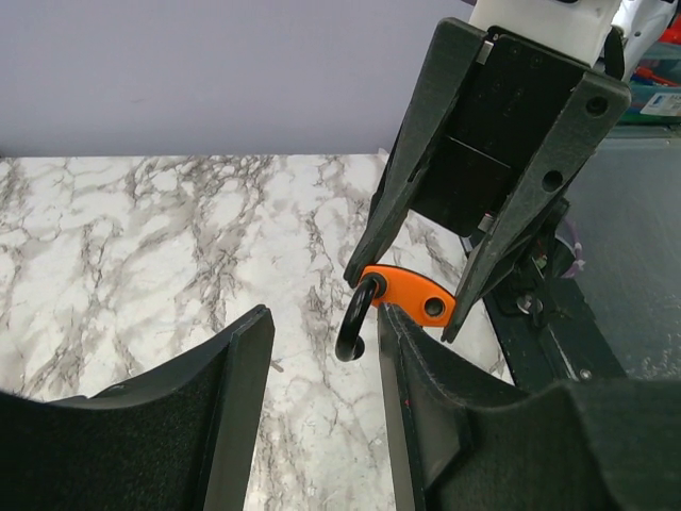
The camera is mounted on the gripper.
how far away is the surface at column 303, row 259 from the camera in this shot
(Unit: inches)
About 21.5 inches
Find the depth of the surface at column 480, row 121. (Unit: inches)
About 7.9 inches
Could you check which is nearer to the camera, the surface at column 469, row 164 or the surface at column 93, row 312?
The surface at column 469, row 164
